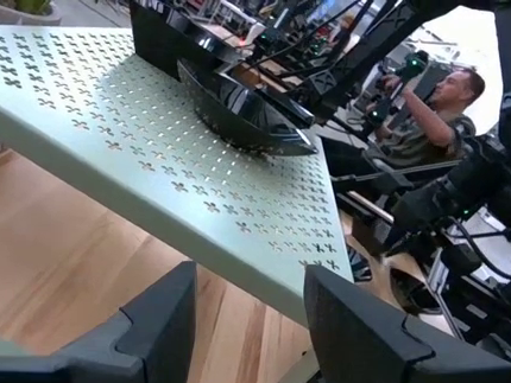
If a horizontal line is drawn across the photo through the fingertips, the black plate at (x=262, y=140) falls above it.
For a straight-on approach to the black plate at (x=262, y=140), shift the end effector 1 cm right and 2 cm up.
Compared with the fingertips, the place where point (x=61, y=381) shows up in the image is lower.
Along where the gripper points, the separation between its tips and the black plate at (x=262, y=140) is 12 cm.
